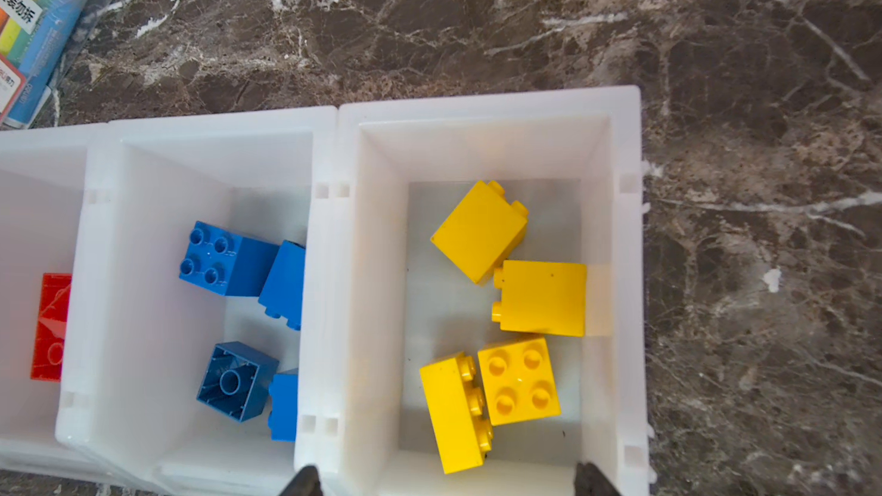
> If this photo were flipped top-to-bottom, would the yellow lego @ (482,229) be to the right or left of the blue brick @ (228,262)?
Right
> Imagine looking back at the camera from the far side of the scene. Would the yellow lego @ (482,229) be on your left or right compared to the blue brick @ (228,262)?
Left
